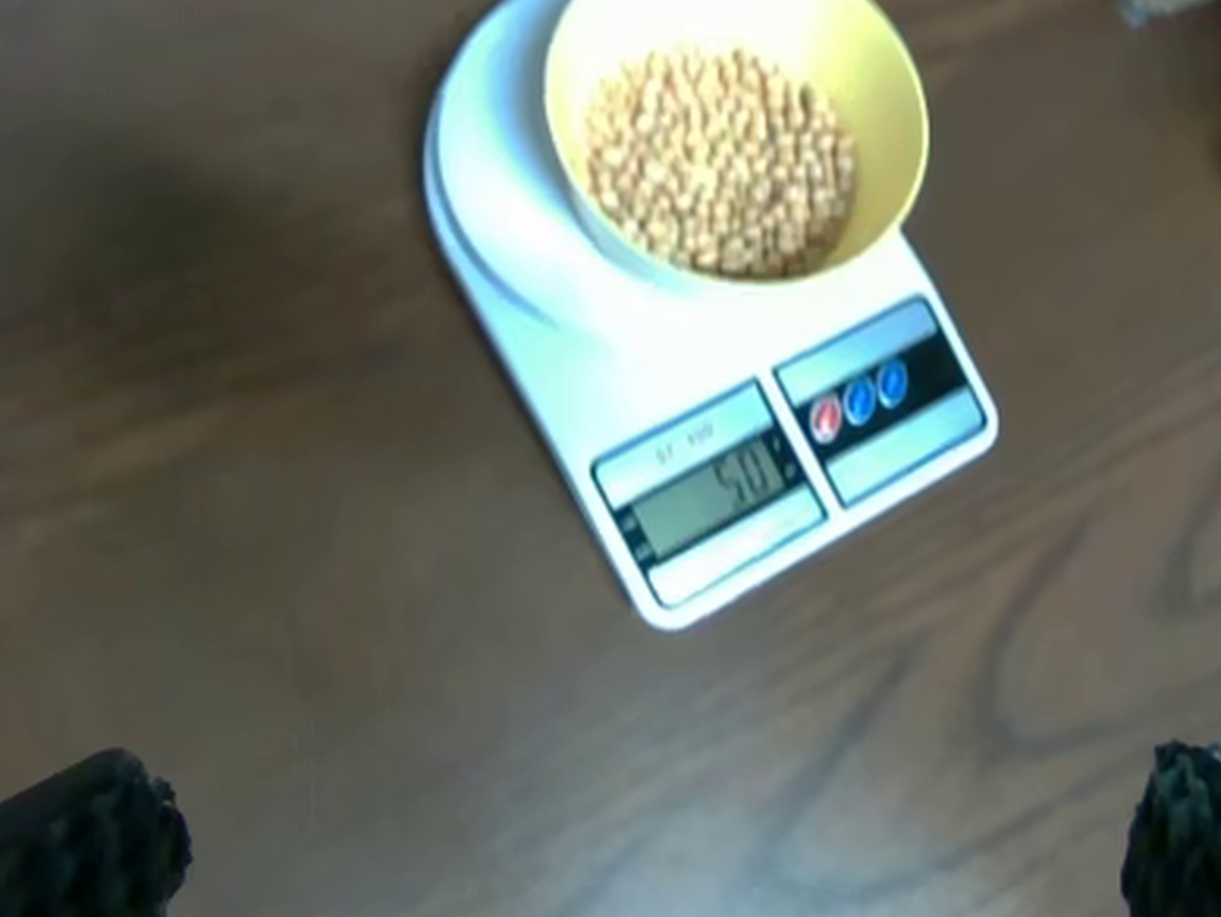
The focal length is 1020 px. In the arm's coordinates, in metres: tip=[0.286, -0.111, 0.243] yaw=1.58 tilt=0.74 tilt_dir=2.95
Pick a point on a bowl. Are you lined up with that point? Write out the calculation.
Bowl: pixel (871, 76)
Spot straight below the gripper: (523, 758)
Gap right in the picture: about 0.100 m
Gap up in the picture: about 0.217 m
Picture right, in the arm's axes = (cos(yaw), sin(yaw)) = (cos(1.58), sin(1.58)) = (-0.009, 1.000)
Picture up, in the arm's axes = (-sin(yaw), cos(yaw)) = (-1.000, -0.009)
Move = gap right * picture right + gap up * picture up = 0.100 * (-0.009, 1.000) + 0.217 * (-1.000, -0.009) = (-0.218, 0.098) m
Goal = tip + move = (0.286, -0.111) + (-0.218, 0.098) = (0.068, -0.013) m
Length of the move = sqrt((-0.218)^2 + 0.098^2) = 0.239 m
Lined up (within 0.02 m)? 0.239 >= 0.02, so no
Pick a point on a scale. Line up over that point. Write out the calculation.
Scale: pixel (786, 475)
Spot straight below the gripper: (523, 758)
Gap right in the picture: about 0.085 m
Gap up in the picture: about 0.095 m
Picture right, in the arm's axes = (cos(yaw), sin(yaw)) = (cos(1.58), sin(1.58)) = (-0.009, 1.000)
Picture up, in the arm's axes = (-sin(yaw), cos(yaw)) = (-1.000, -0.009)
Move = gap right * picture right + gap up * picture up = 0.085 * (-0.009, 1.000) + 0.095 * (-1.000, -0.009) = (-0.096, 0.084) m
Goal = tip + move = (0.286, -0.111) + (-0.096, 0.084) = (0.190, -0.027) m
Length of the move = sqrt((-0.096)^2 + 0.084^2) = 0.128 m
Lined up to begin with (within 0.02 m)? 0.128 >= 0.02, so no
